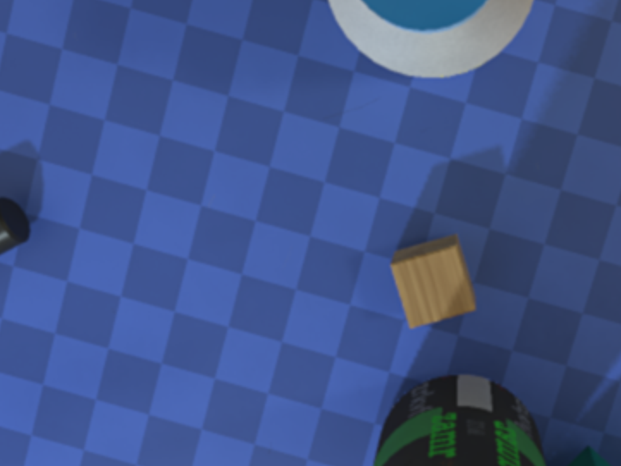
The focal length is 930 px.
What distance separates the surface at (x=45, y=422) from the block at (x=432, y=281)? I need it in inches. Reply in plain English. Best guess: 5.6 inches.
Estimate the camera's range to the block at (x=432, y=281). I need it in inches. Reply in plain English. It's 10.9 inches away.
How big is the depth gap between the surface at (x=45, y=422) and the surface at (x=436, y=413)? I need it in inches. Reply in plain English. by 2.4 inches
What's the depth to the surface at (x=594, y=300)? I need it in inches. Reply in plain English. Estimated at 11.5 inches.
